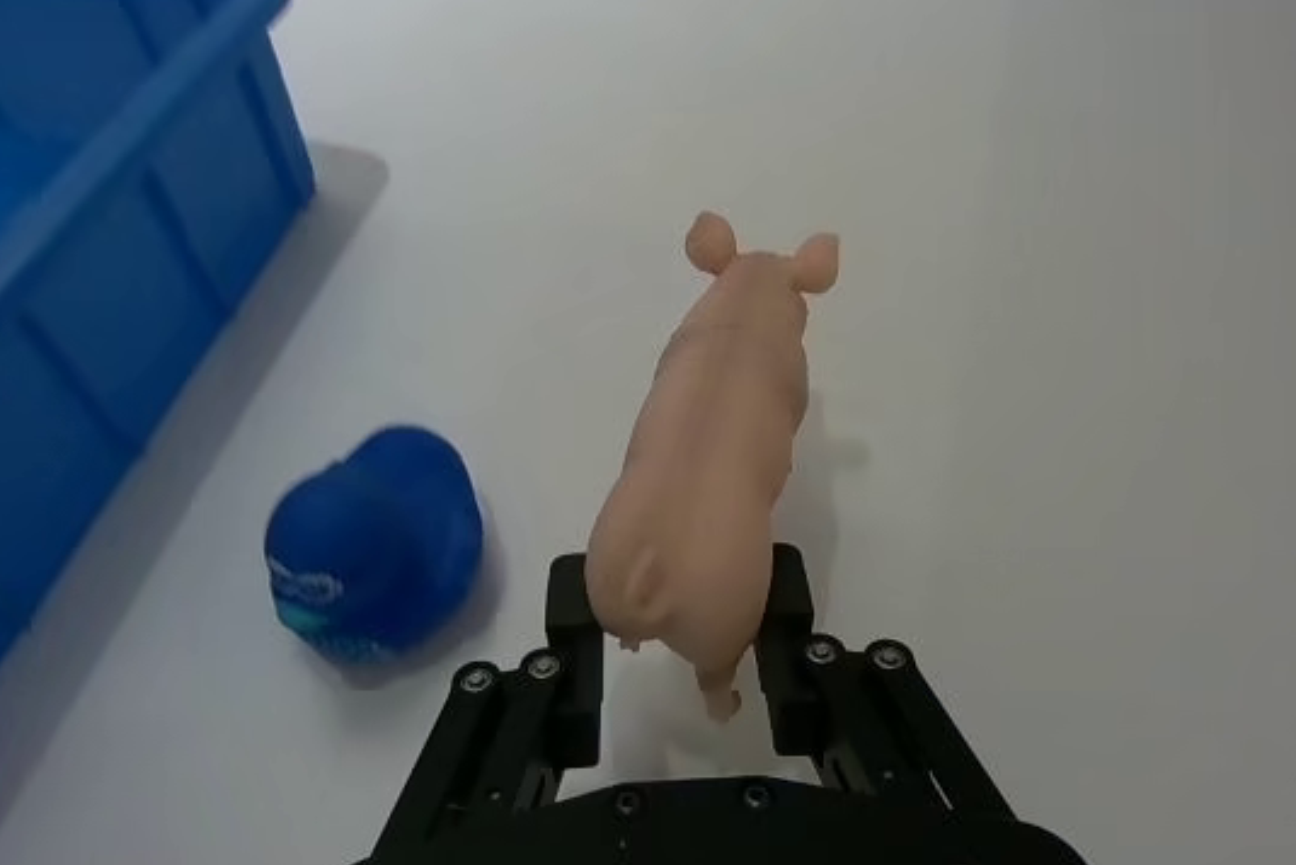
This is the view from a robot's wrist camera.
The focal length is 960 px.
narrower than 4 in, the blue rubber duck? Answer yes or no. yes
